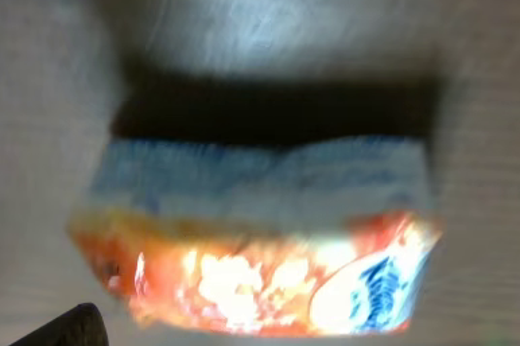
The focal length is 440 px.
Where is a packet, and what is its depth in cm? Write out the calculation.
Pixel: (259, 243)
Edges: (73, 239), (438, 235)
Size in pixels = √((438 - 73)² + (239 - 235)²) = 365 px
Physical size ≈ 7.0 cm
Depth = focal length × physical size / size in pixels = 440 × 7.0 / 365 = 8.4 cm
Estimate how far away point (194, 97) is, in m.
0.091
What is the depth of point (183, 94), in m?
0.091
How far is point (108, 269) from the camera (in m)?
0.086
